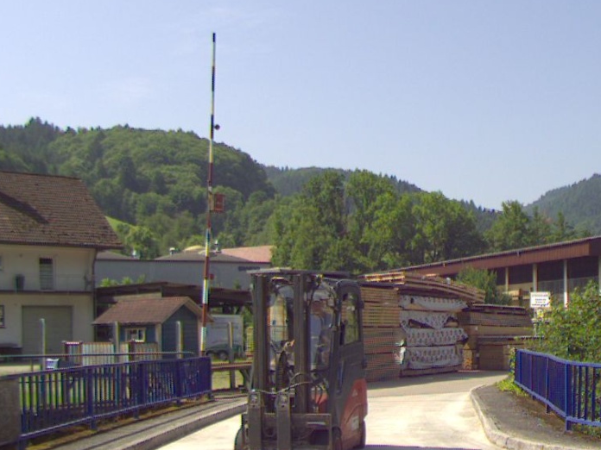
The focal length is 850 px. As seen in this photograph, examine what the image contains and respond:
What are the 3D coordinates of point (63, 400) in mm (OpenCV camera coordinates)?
(-3091, 2261, 11691)

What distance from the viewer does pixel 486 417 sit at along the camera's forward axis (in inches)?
468

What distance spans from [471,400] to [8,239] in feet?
139

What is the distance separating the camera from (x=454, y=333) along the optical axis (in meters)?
32.4

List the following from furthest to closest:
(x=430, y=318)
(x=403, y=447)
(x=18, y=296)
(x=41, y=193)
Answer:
1. (x=41, y=193)
2. (x=18, y=296)
3. (x=430, y=318)
4. (x=403, y=447)

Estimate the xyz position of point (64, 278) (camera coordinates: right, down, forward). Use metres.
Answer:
(-13.83, 3.24, 53.66)

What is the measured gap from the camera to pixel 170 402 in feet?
52.6

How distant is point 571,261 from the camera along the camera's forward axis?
7143cm

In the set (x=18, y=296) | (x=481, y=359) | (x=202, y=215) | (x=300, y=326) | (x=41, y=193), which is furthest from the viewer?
(x=41, y=193)

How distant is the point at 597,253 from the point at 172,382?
58.1 metres

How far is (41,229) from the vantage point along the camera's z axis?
5279 cm

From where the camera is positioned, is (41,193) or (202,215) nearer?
(202,215)

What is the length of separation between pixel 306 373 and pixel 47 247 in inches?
1817

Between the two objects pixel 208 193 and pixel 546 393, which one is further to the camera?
pixel 208 193

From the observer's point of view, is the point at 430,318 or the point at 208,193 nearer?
the point at 208,193

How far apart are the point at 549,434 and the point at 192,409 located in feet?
21.4

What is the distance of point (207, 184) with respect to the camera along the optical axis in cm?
1942

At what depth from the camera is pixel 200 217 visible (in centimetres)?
1930

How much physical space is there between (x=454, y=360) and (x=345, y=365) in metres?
22.8

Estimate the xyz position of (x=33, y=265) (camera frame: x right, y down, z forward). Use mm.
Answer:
(-15312, 2426, 52799)

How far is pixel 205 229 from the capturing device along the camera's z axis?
63.8 feet

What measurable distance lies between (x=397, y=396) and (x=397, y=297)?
1168cm

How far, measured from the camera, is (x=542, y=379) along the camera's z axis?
12922mm
